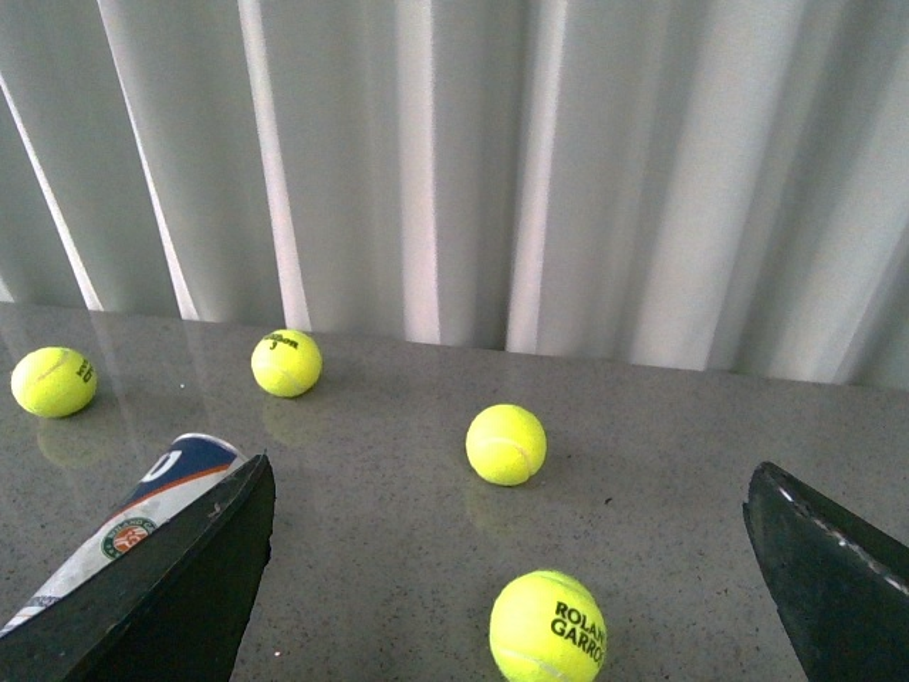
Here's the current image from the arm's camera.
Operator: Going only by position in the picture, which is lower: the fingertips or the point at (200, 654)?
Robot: In the picture, the point at (200, 654) appears lower than the fingertips.
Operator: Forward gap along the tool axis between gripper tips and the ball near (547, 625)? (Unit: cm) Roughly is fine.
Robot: 11 centimetres in the pointing direction.
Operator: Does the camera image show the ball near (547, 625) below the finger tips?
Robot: Yes.
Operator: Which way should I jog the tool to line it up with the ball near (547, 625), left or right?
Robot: Right for the ball near (547, 625).
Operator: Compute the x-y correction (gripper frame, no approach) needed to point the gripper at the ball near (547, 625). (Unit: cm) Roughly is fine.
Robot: Move the gripper 4 centimetres to the right and 21 centimetres down.
